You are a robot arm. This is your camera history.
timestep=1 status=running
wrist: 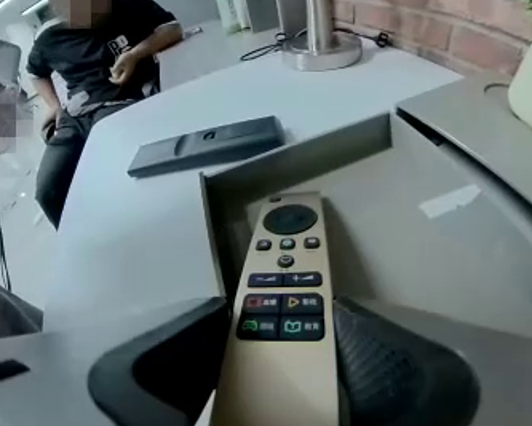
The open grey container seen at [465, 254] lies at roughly 13.5 centimetres from the camera.
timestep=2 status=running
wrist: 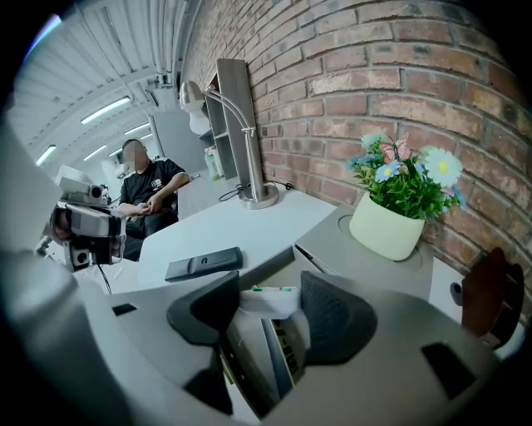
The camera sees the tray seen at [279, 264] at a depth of 22.6 centimetres.
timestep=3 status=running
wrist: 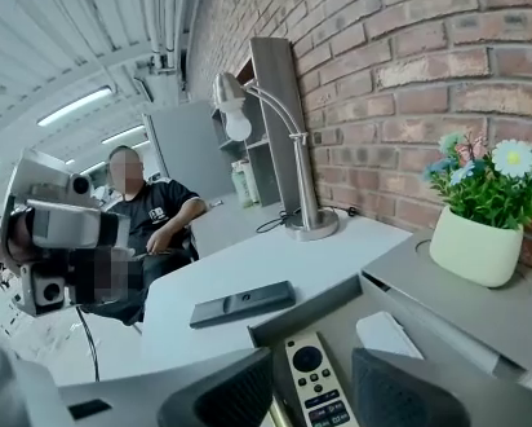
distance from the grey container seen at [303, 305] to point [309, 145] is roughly 58.7 centimetres
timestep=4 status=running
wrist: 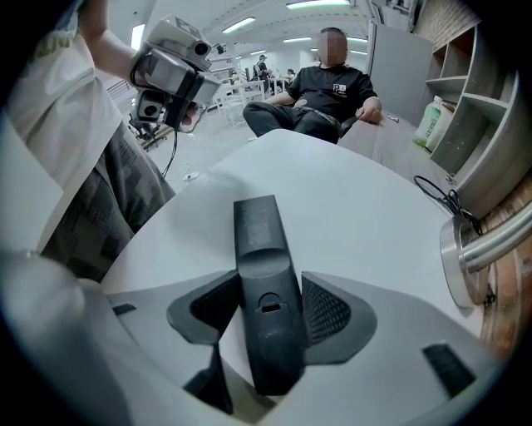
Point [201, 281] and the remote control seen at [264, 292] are 5.3 centimetres apart.
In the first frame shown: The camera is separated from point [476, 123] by 14.5 centimetres.
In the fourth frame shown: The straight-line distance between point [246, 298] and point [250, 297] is 0.4 centimetres.
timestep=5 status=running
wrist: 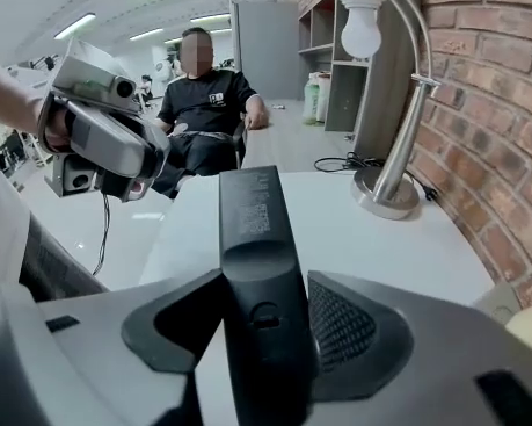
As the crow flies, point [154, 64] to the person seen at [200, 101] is 439.8 centimetres.
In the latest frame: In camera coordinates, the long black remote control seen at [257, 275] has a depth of 11.3 centimetres.
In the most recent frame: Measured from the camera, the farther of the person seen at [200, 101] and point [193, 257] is the person seen at [200, 101].
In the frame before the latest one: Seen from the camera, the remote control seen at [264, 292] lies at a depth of 9.9 centimetres.
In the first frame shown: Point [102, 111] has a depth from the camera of 75.4 centimetres.
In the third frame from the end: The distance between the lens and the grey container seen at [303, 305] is 23.6 centimetres.
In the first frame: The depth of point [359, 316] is 7.9 centimetres.
